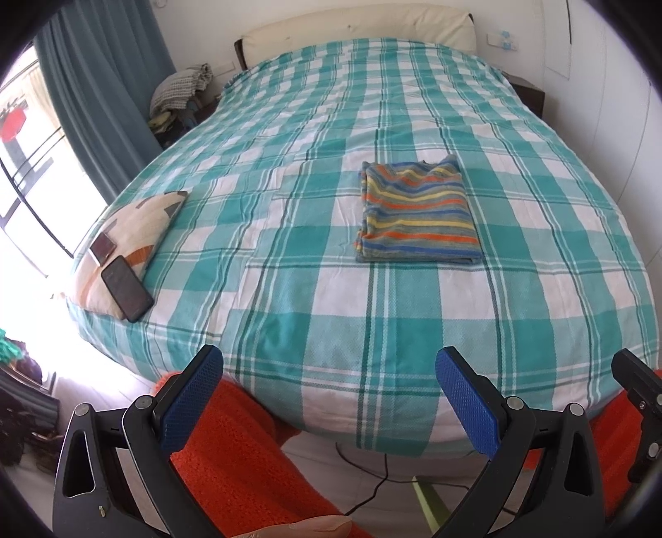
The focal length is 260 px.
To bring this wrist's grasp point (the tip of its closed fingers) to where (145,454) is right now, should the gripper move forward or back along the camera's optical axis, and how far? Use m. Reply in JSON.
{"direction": "back", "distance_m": 0.088}

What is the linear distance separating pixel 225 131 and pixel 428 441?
1.269m

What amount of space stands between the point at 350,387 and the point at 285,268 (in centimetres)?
21.3

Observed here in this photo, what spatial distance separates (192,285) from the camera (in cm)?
44.0

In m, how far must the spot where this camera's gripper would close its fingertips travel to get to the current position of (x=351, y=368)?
0.198

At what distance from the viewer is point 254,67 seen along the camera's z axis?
4.599ft

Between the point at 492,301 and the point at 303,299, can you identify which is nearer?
the point at 492,301

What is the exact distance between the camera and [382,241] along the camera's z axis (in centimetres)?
37.3

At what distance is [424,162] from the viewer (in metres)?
0.490

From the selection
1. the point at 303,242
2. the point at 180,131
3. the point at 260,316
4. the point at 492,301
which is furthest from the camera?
the point at 180,131

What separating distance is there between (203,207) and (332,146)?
0.366 meters

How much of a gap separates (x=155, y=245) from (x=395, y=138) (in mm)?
658

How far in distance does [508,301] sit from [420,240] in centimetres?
16.0

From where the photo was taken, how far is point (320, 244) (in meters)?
0.429

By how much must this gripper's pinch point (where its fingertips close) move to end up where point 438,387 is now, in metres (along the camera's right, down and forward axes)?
(0.135, 0.102, 0.135)

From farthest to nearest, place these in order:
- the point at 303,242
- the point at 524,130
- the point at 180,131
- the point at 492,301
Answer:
the point at 180,131, the point at 524,130, the point at 303,242, the point at 492,301

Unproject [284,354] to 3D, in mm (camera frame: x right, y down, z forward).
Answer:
(-57, 109, 334)

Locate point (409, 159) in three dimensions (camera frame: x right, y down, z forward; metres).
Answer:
(0.187, -0.259, 0.513)

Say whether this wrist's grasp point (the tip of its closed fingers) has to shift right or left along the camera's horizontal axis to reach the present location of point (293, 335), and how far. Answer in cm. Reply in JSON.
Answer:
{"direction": "left", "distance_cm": 4.5}

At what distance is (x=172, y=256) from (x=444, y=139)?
0.715 metres

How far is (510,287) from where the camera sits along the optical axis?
0.301 metres

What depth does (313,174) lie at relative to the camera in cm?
55.2

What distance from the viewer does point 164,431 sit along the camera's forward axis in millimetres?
57

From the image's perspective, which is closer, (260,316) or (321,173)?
(260,316)

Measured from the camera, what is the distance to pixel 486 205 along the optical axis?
1.297ft

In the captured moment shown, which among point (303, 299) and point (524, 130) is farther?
point (524, 130)

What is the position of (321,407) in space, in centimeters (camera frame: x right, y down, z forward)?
(-0.7, 17.8, 30.9)
